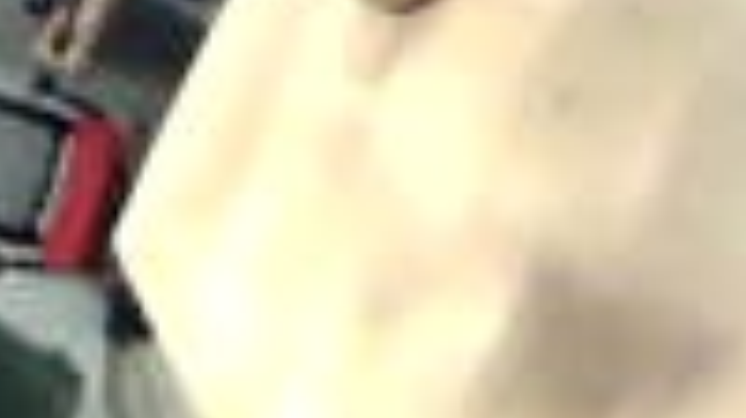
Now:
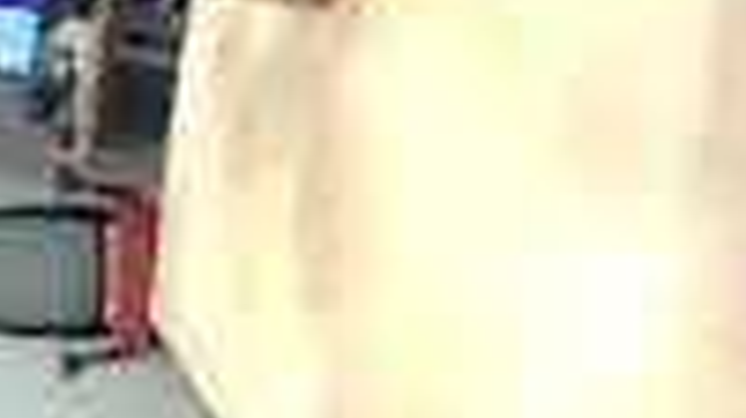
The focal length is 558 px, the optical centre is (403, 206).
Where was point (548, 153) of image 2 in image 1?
[568, 209]
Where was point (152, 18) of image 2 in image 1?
out of view
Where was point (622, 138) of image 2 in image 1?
[634, 215]
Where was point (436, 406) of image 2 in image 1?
[406, 394]
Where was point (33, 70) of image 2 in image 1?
out of view
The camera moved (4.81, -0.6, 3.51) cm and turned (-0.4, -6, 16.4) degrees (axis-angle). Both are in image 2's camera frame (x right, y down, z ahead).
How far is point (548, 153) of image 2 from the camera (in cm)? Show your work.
Same point in image 1: (568, 209)
Lens distortion: small
Corrected for the turn = (568, 209) rotated by (0.4, 6, -16.4) degrees = (626, 148)
Disparity in x = 626 − 548 = 78 px
Pixels from centre = 626 − 403 = 223 px
Depth = (focal length × move right − pixels from centre × move ahead) / disparity = (558 × 4.81 − 223 × 3.51) / 78 = (2683.98 − 782.73) / 78 = 1901.25 / 78 = 24.4 cm
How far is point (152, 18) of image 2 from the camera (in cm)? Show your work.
Same point in image 1: out of view, so can't triangulate
Estimated depth ≈ 125.3 cm
